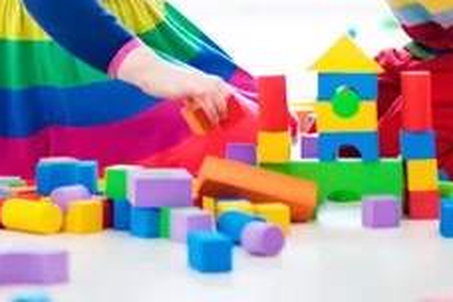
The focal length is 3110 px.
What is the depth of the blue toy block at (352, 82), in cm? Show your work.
Opposite edges: (317, 86), (377, 86)
True size ≈ 6.0 cm
Apparent size = 377 - 317 = 60 px
Distance from the camera = focal length × true size / apparent size = 3110 × 6.0 / 60 = 311.0 cm
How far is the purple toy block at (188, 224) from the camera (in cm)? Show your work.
Opposite edges: (169, 225), (214, 225)
True size ≈ 4.3 cm
Apparent size = 214 - 169 = 45 px
Distance from the camera = focal length × true size / apparent size = 3110 × 4.3 / 45 = 297.2 cm
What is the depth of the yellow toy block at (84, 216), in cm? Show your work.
Opposite edges: (64, 216), (104, 216)
True size ≈ 3.9 cm
Apparent size = 104 - 64 = 40 px
Distance from the camera = focal length × true size / apparent size = 3110 × 3.9 / 40 = 303.2 cm
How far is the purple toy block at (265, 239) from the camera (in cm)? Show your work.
Opposite edges: (240, 239), (285, 239)
True size ≈ 4.2 cm
Apparent size = 285 - 240 = 45 px
Distance from the camera = focal length × true size / apparent size = 3110 × 4.2 / 45 = 290.3 cm
